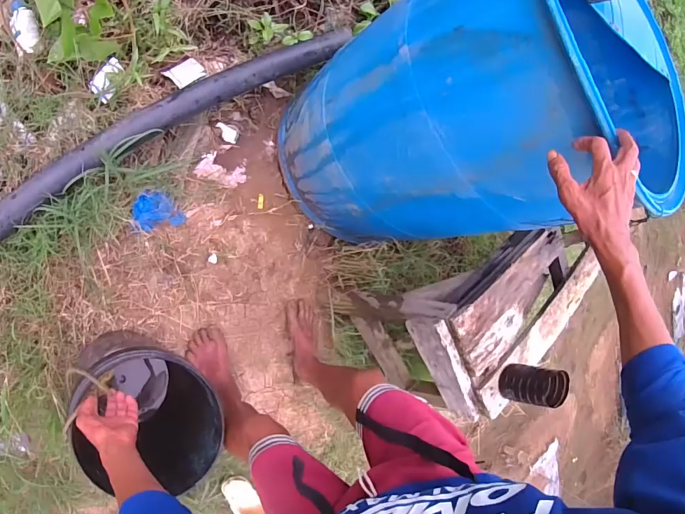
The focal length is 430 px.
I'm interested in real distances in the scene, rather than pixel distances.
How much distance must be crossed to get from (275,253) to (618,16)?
3.466 ft

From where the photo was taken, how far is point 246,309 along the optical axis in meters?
1.15

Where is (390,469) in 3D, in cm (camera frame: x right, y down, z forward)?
(7.5, 32.0, 59.0)

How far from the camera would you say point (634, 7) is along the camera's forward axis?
0.63 meters

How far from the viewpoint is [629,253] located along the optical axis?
393 mm

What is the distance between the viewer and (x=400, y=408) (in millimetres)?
693

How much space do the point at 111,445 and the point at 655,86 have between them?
4.220 feet

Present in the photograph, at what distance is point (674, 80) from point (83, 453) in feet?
4.65

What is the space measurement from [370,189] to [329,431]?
32.83 inches

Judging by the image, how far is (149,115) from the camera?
2.885ft

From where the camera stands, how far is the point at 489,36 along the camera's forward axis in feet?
1.75

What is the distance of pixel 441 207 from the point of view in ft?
2.94

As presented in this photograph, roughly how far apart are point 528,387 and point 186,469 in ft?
2.57

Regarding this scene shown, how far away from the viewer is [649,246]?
342.0 centimetres

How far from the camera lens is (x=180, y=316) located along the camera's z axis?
1066 millimetres

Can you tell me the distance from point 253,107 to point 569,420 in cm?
293.9

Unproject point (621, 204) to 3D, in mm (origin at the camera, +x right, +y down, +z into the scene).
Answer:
(319, -64, 414)

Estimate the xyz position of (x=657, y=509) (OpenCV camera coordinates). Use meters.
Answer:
(0.202, 0.155, 0.180)
